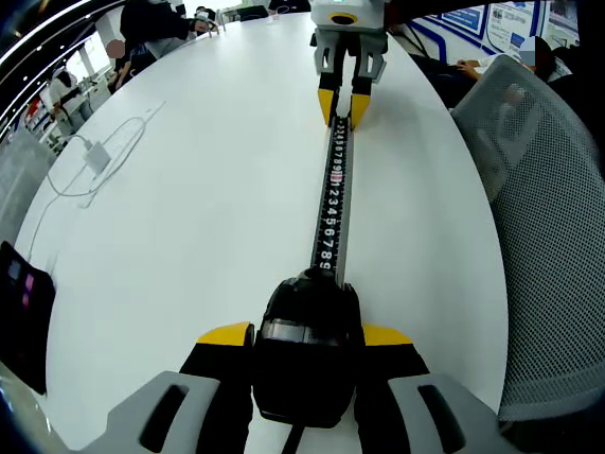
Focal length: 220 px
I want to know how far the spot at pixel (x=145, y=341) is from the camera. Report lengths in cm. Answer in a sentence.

From the look of it, the spot at pixel (x=145, y=341) is 16.0 centimetres from the camera.

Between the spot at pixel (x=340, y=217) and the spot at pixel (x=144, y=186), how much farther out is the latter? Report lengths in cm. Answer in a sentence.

Seen from the camera, the spot at pixel (x=144, y=186) lies further off than the spot at pixel (x=340, y=217) by about 5.6 centimetres.

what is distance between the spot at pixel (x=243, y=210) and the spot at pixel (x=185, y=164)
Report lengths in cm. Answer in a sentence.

The straight-line distance between the spot at pixel (x=243, y=210) and the spot at pixel (x=185, y=164) is 12.8 centimetres.

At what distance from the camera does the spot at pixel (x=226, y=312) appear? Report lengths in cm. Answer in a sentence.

From the viewpoint of this photo, the spot at pixel (x=226, y=312) is 17.5 centimetres away.

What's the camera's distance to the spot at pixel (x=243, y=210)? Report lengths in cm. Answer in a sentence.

The z-distance from the camera to the spot at pixel (x=243, y=210) is 22.2 centimetres.

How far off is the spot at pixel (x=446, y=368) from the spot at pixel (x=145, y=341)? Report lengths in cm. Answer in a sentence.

The Euclidean distance from the spot at pixel (x=145, y=341) to the spot at pixel (x=446, y=368) measures 27.7 centimetres.

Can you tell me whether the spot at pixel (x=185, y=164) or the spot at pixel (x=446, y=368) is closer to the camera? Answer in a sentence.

Of the spot at pixel (x=185, y=164) and the spot at pixel (x=446, y=368), the one in front from the camera's view is the spot at pixel (x=446, y=368).

